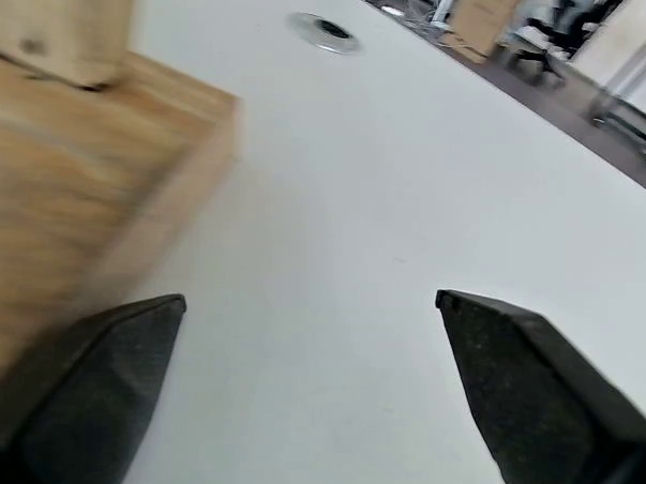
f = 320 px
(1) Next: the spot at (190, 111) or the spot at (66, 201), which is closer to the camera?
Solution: The spot at (66, 201).
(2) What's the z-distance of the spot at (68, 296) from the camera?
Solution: 0.082 metres.
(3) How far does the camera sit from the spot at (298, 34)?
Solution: 0.326 metres.
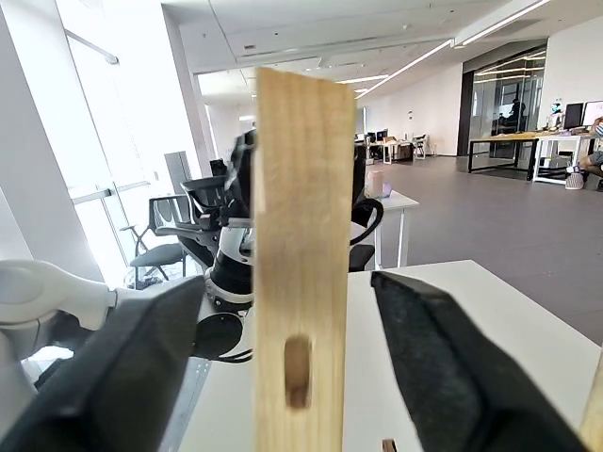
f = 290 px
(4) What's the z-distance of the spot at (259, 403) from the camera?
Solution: 0.089 metres.
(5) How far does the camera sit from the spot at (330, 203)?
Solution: 0.090 metres.
